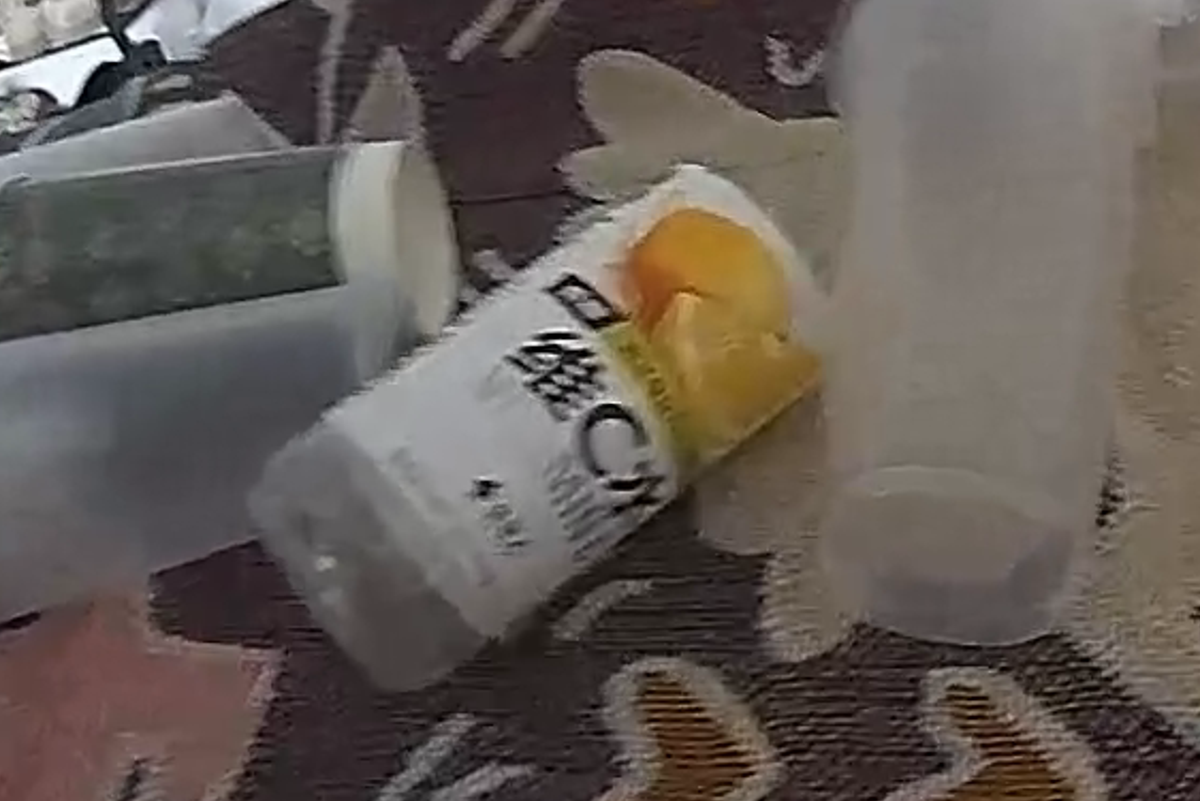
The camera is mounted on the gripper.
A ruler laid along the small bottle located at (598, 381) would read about 5.1 inches.
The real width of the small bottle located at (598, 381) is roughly 2.3 inches.
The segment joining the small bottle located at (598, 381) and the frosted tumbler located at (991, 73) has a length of 4.6 inches.
